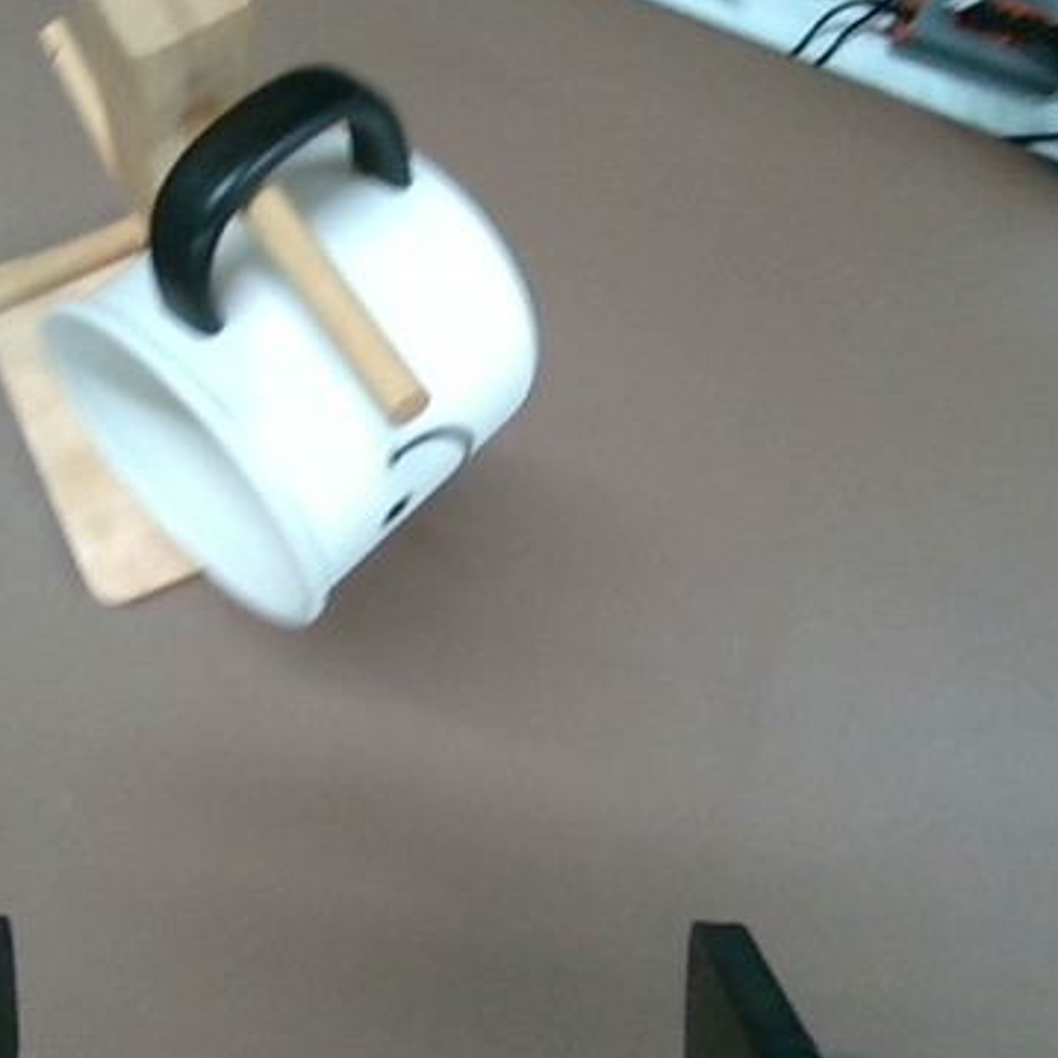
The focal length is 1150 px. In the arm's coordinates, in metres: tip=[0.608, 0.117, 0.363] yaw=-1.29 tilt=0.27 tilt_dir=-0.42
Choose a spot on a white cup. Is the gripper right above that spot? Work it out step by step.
White cup: at (246, 434)
Going straight down, the gripper lands at: (266, 780)
Gap right in the picture ≈ -0.013 m
Gap up in the picture ≈ 0.097 m
Picture right, in the arm's axes = (cos(yaw), sin(yaw)) = (cos(-1.29), sin(-1.29)) = (0.277, -0.961)
Picture up, in the arm's axes = (-sin(yaw), cos(yaw)) = (0.961, 0.277)
Move = gap right * picture right + gap up * picture up = -0.013 * (0.277, -0.961) + 0.097 * (0.961, 0.277) = (0.090, 0.039) m
Target = tip + move = (0.608, 0.117) + (0.090, 0.039) = (0.698, 0.156) m
Distance to move = sqrt(0.090^2 + 0.039^2) = 0.098 m
Lined up (within 0.02 m)? 0.098 >= 0.02, so no
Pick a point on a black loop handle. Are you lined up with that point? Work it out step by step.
Black loop handle: at (299, 104)
Going straight down, the gripper lands at: (266, 780)
Gap right in the picture ≈ -0.003 m
Gap up in the picture ≈ 0.155 m
Picture right, in the arm's axes = (cos(yaw), sin(yaw)) = (cos(-1.29), sin(-1.29)) = (0.277, -0.961)
Picture up, in the arm's axes = (-sin(yaw), cos(yaw)) = (0.961, 0.277)
Move = gap right * picture right + gap up * picture up = -0.003 * (0.277, -0.961) + 0.155 * (0.961, 0.277) = (0.148, 0.046) m
Target = tip + move = (0.608, 0.117) + (0.148, 0.046) = (0.756, 0.163) m
Distance to move = sqrt(0.148^2 + 0.046^2) = 0.155 m
Lined up (within 0.02 m)? 0.155 >= 0.02, so no
